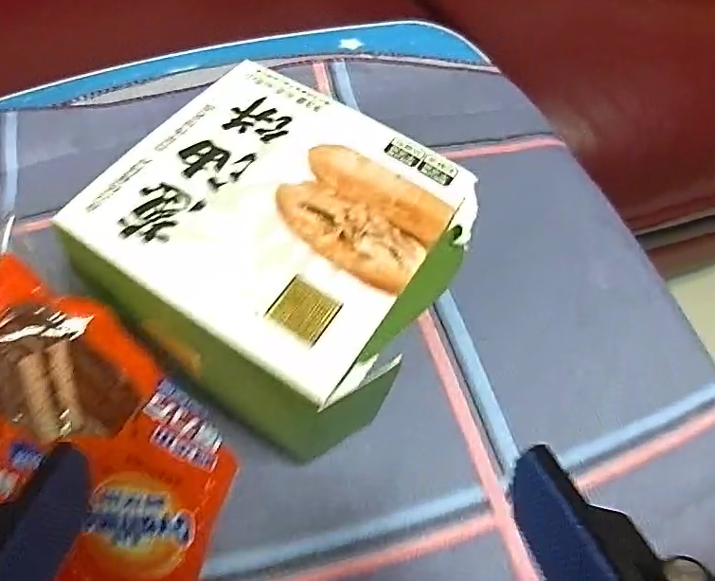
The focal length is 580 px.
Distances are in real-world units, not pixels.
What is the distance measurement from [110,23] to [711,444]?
1.592 feet

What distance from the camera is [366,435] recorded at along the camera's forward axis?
19.7 centimetres

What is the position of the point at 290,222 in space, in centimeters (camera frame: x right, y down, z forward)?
(-1.9, -1.9, 16.2)

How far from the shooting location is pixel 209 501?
0.167 meters

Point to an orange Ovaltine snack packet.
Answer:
[49,432]

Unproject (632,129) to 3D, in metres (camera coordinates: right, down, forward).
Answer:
(0.241, -0.139, 0.456)

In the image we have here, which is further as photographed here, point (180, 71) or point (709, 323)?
point (709, 323)

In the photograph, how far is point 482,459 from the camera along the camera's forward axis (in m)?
0.198

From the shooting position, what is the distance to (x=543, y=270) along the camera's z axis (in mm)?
248

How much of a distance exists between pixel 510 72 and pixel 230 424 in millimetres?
384

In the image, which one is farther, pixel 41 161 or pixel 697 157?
pixel 697 157

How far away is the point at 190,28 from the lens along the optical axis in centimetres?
40.6

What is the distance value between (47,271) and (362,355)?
142mm

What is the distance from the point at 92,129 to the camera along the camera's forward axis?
0.830 ft

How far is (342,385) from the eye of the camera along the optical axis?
0.466 ft

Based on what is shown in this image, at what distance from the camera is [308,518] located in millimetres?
178

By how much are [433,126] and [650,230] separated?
0.351 m

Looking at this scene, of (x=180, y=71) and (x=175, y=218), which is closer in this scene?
(x=175, y=218)
